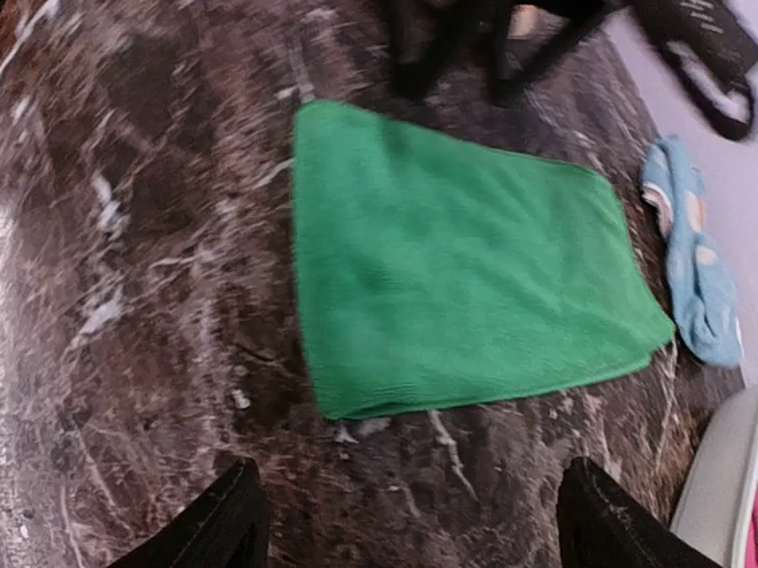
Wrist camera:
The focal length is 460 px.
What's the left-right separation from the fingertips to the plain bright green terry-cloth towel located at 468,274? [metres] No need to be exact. right: 0.03 m
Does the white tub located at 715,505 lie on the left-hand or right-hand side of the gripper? right
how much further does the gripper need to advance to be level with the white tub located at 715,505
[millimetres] 83 mm
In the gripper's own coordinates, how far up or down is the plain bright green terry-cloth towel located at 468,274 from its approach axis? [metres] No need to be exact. down: 0.03 m
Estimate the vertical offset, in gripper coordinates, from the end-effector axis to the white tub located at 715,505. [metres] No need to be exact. down: 0.18 m
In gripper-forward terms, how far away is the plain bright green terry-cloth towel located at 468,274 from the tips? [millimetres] 149 mm
